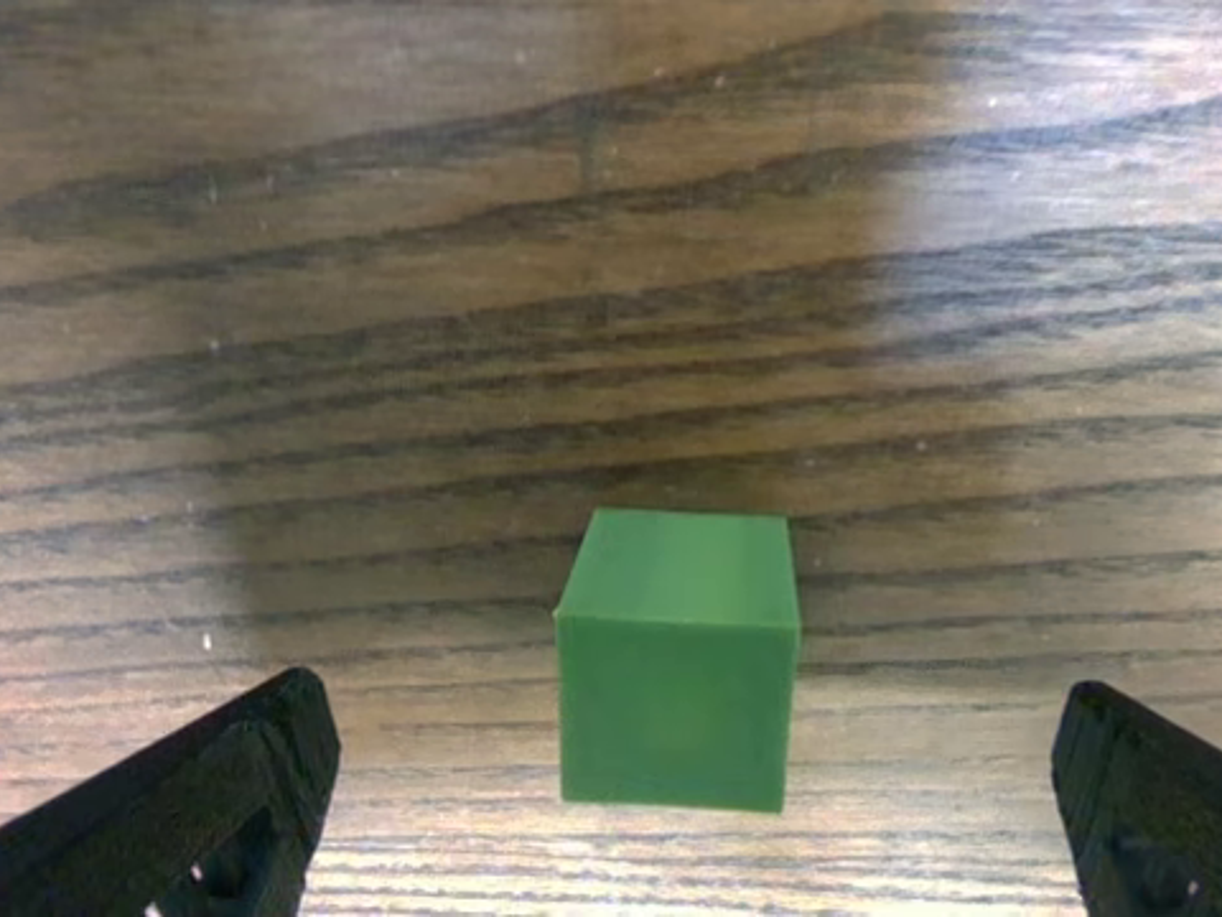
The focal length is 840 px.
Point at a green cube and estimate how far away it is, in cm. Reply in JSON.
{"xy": [675, 661], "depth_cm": 8.8}
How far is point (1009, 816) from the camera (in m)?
0.127
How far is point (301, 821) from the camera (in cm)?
9.1
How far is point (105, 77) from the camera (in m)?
0.094
